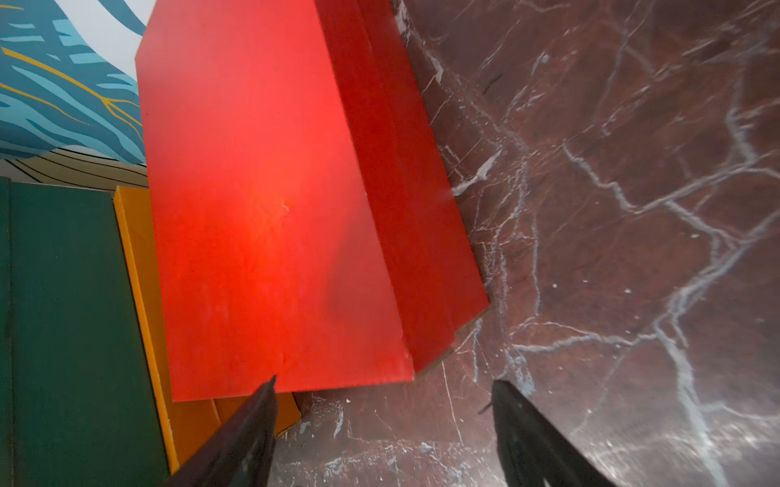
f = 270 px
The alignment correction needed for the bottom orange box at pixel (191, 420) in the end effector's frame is 17.8cm to the left and 16.2cm down.
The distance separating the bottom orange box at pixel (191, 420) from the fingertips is 25.7cm.
